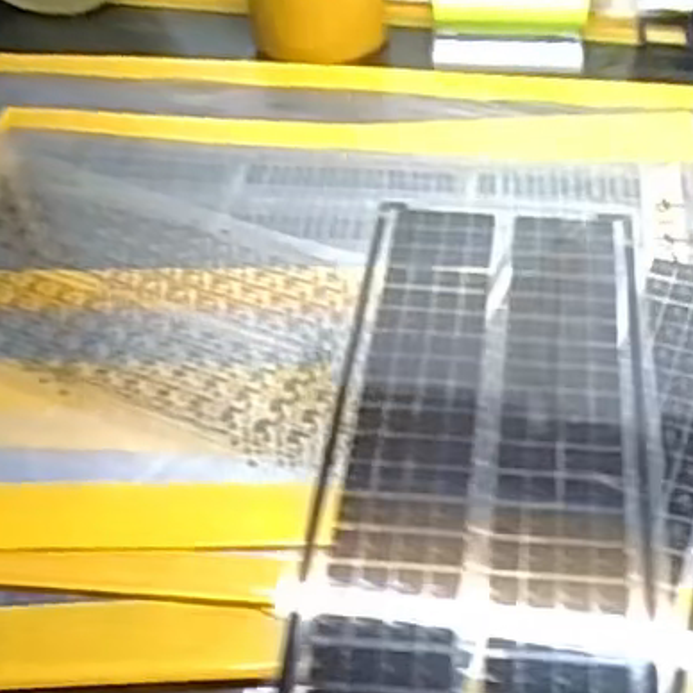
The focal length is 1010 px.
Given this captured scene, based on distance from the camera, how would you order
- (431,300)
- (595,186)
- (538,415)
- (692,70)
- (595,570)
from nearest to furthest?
(595,570) → (538,415) → (431,300) → (595,186) → (692,70)

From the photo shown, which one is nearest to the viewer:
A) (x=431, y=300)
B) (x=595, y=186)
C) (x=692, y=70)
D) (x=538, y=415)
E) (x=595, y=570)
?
(x=595, y=570)

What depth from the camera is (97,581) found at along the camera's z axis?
0.41m

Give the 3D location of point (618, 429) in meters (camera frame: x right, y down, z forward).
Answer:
(0.119, 0.036, 0.431)

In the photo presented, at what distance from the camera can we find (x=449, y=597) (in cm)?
37.6

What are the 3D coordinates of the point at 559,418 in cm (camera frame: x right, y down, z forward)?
(9.4, 3.2, 43.9)

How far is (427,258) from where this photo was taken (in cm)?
53.2

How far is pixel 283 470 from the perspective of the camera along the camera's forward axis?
428mm

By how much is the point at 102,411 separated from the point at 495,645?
0.21m

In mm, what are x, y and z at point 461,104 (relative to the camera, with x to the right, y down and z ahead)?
(74, -152, 656)

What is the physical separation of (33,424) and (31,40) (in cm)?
45.9

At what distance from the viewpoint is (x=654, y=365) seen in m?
0.46

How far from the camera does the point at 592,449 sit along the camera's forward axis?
0.42 metres

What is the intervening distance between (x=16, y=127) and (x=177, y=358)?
238 mm

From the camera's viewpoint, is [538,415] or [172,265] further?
[172,265]

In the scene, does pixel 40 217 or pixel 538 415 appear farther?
pixel 40 217

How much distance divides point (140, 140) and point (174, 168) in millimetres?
38

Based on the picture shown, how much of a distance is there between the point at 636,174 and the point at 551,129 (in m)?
0.07

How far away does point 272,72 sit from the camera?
71.3 cm

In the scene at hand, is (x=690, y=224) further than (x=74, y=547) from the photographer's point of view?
Yes

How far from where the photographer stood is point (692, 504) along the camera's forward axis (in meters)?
0.40

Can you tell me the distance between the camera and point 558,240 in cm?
53.8

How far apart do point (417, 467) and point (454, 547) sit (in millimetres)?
45
